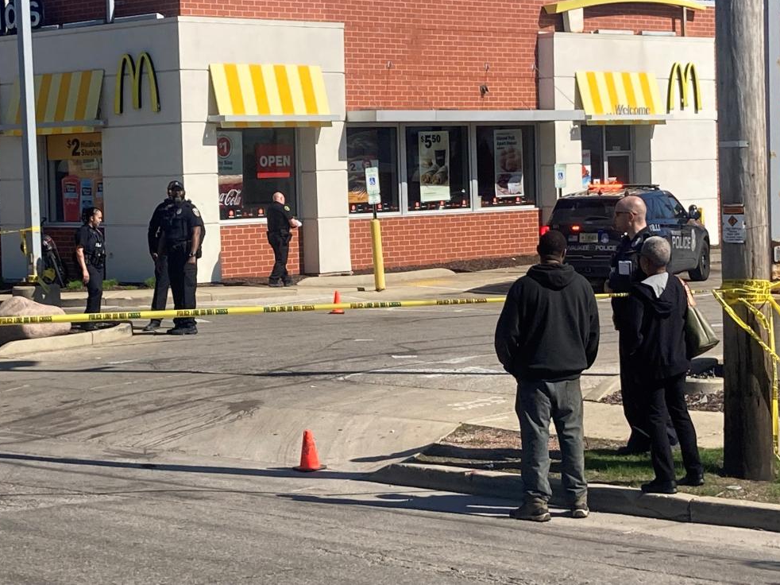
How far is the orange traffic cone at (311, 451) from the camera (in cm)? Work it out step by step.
Endpoints: (309, 429), (309, 472)
True span ≈ 31.8 cm
Span in the image = 472 - 429 = 43 px
Focal length ≈ 1360 px
Depth = focal length · true span / span in the image = 1360 · 31.8 / 43 = 1005.8 cm
